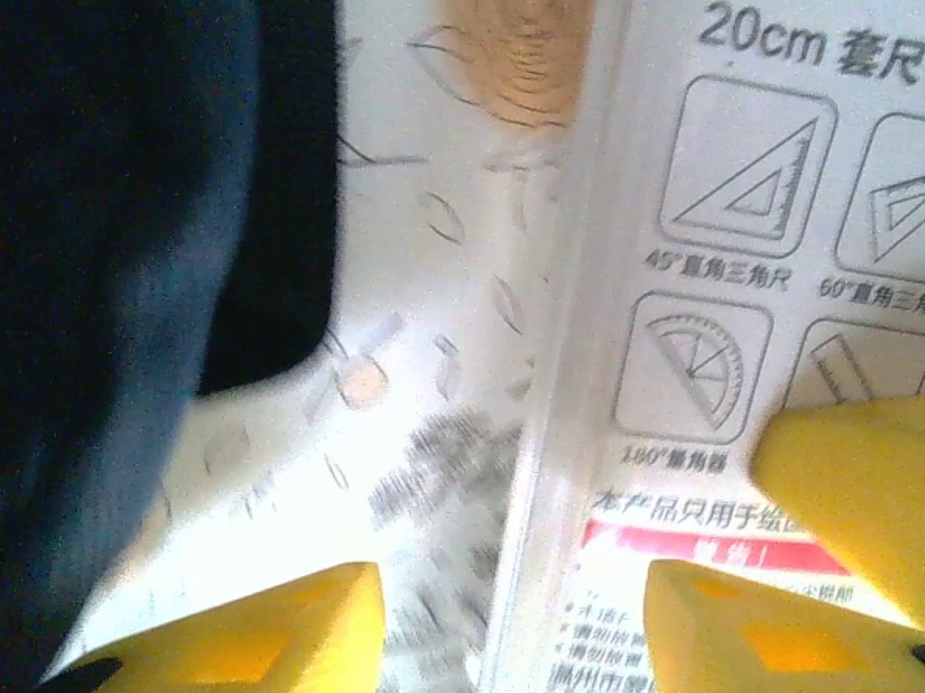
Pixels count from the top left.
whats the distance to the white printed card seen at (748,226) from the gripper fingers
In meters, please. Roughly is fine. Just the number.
0.07
